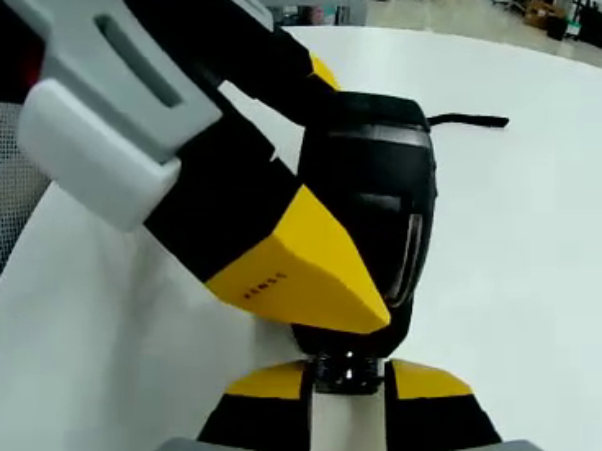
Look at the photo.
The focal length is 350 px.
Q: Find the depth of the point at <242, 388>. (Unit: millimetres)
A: 90 mm
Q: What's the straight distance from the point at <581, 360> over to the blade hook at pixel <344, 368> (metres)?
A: 0.119 m
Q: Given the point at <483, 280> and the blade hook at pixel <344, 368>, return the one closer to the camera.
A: the blade hook at pixel <344, 368>
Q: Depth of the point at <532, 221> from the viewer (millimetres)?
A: 177 mm
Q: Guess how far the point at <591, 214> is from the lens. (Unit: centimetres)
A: 17.7 cm
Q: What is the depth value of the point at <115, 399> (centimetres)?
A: 12.4 cm
